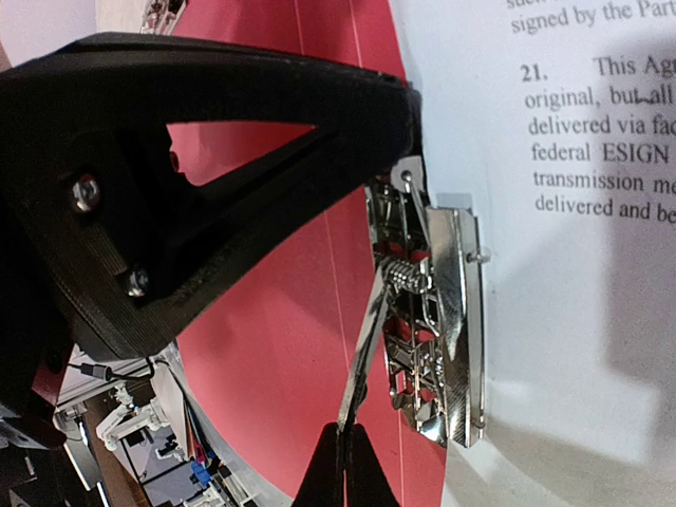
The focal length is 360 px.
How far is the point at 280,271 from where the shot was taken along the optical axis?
0.146 metres

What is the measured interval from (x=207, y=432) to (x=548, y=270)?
0.801 m

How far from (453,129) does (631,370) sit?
0.201 ft

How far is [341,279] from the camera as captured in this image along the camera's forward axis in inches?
4.61

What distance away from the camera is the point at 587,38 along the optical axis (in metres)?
0.042

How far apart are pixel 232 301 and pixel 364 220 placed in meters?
0.131

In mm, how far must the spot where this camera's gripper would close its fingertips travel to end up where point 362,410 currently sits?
38

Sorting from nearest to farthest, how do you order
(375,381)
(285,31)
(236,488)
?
(285,31) → (375,381) → (236,488)

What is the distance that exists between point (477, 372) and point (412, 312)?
23 millimetres

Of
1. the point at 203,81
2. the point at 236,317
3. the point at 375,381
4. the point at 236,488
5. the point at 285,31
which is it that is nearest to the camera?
the point at 203,81

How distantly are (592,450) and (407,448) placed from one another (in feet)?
0.232

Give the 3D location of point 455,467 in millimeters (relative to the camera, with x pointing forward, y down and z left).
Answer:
(101, 71, -39)

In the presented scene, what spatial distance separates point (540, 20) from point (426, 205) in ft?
0.152

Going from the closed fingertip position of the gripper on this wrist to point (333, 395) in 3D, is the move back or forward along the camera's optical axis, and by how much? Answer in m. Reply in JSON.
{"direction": "forward", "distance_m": 0.054}

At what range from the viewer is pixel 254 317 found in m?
0.185

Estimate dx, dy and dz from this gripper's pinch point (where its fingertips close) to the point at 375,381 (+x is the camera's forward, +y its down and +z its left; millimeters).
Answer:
(25, -8, -11)

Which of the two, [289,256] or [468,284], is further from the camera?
[289,256]

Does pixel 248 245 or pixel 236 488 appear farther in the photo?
pixel 236 488

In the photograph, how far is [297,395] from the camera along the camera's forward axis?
17.4 cm

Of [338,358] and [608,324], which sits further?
[338,358]

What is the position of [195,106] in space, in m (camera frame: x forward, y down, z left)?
(0.051, -0.023, 0.023)

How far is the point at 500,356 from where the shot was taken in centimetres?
7.7

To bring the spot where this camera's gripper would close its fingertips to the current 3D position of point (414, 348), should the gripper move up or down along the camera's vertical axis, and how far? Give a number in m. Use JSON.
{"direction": "up", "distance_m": 0.027}

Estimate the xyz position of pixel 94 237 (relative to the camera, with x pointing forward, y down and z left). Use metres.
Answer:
(0.053, -0.003, 0.043)

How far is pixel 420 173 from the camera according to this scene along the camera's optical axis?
77mm

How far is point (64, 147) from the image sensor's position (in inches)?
1.61

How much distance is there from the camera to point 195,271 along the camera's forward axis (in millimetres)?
70
